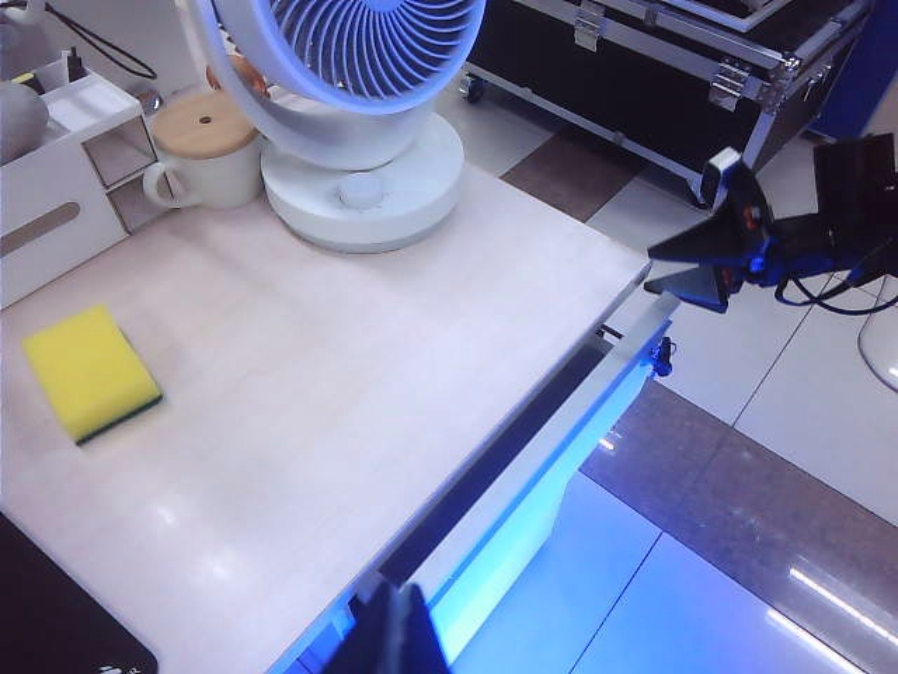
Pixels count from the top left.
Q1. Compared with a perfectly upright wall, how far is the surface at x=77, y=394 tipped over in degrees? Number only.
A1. 87

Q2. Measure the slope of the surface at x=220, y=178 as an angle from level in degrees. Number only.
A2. 81

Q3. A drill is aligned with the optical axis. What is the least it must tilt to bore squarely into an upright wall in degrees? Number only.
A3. 51

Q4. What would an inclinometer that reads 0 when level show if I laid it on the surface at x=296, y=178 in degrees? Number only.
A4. 16

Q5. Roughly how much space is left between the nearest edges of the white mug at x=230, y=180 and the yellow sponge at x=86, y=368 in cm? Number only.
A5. 11.8

